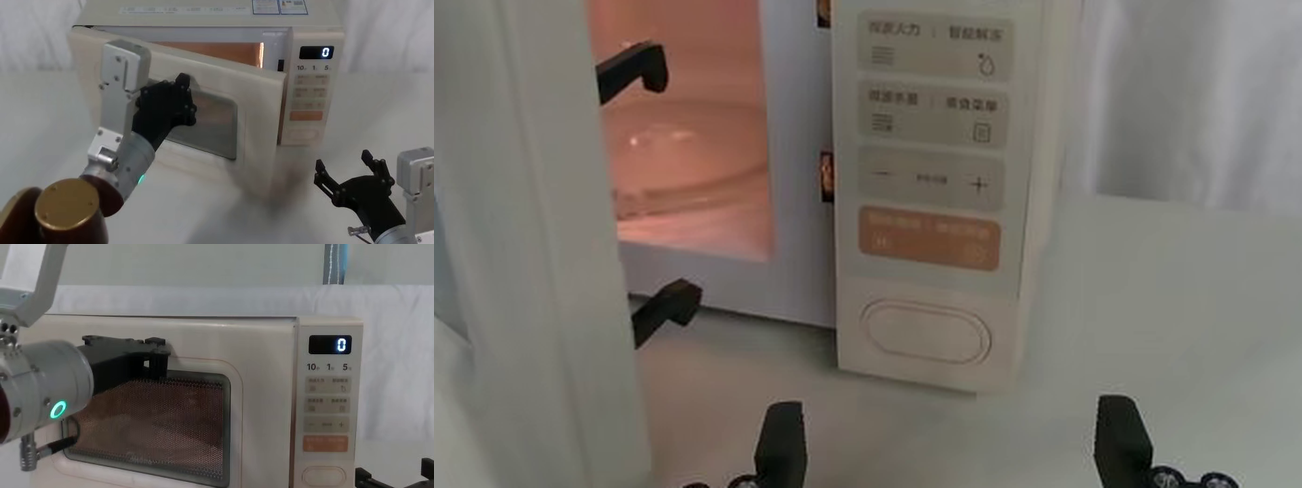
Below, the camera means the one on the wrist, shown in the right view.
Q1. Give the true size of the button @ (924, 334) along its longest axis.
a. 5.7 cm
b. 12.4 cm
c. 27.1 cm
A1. a. 5.7 cm

